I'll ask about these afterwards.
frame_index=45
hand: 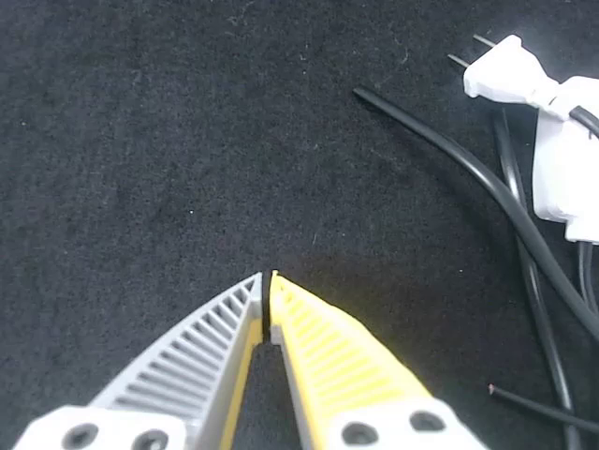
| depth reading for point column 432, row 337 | 14.5 cm |
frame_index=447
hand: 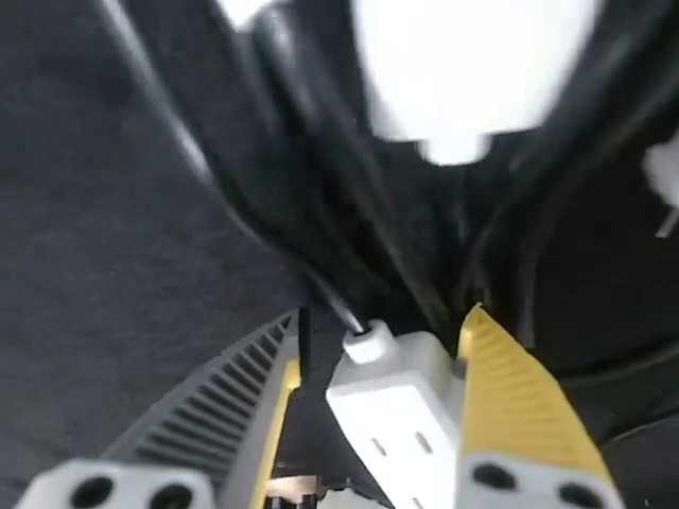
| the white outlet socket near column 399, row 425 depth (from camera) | 10.5 cm |
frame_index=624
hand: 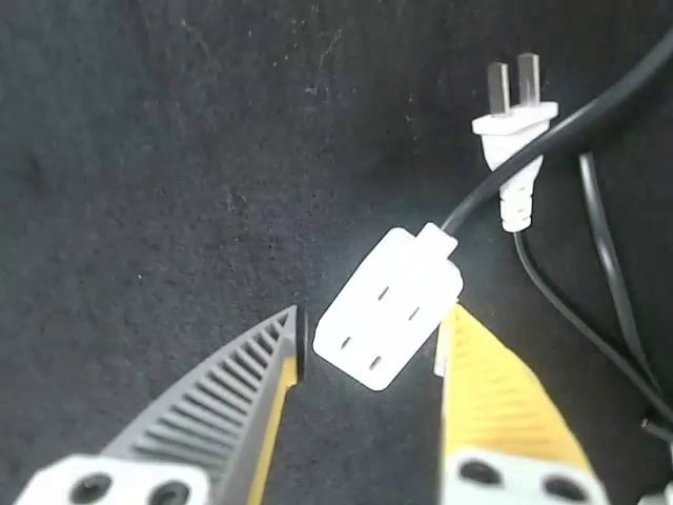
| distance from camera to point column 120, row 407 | 19.1 cm |
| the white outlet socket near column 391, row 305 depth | 14.9 cm |
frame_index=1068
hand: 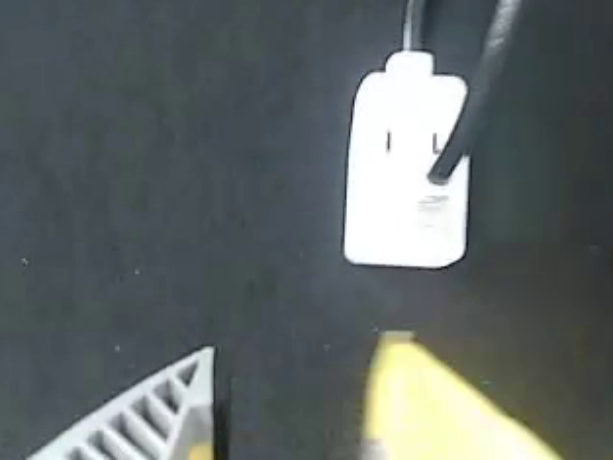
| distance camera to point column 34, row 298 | 24.2 cm |
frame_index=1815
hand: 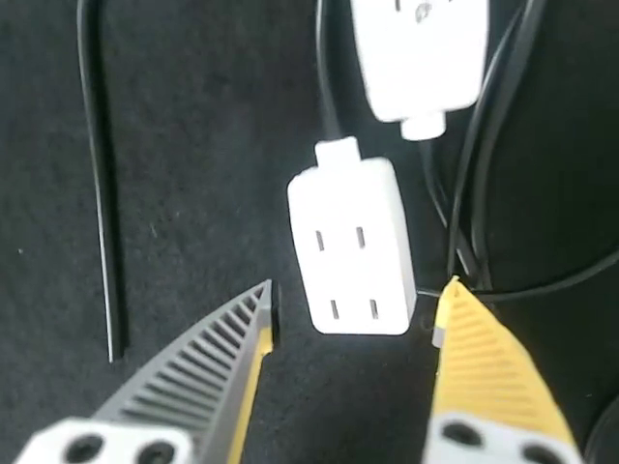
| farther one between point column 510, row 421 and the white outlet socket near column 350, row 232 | the white outlet socket near column 350, row 232 |
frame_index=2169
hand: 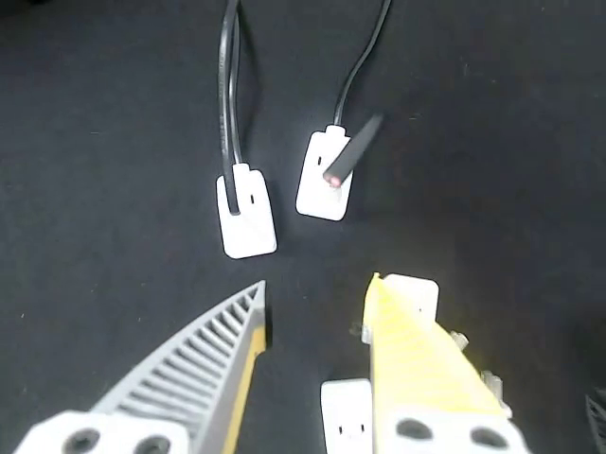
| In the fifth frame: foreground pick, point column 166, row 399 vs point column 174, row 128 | point column 166, row 399 |
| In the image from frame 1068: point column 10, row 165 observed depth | 24.3 cm |
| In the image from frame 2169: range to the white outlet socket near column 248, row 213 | 24.2 cm |
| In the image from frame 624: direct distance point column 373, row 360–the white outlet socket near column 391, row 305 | 1.9 cm |
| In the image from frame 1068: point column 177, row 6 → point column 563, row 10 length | 10.7 cm |
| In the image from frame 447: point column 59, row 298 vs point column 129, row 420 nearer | point column 59, row 298 |
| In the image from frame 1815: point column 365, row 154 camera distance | 13.4 cm |
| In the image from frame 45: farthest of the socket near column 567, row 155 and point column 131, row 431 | the socket near column 567, row 155 |
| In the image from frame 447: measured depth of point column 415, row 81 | 7.0 cm |
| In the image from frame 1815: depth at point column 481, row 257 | 14.5 cm |
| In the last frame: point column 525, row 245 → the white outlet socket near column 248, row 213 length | 16.9 cm |
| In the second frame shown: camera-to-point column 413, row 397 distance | 9.8 cm |
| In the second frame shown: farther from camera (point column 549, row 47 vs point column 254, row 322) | point column 254, row 322 |
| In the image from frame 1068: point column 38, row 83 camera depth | 24.4 cm |
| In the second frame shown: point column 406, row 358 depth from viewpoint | 10.5 cm |
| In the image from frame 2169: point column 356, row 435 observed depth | 23.5 cm |
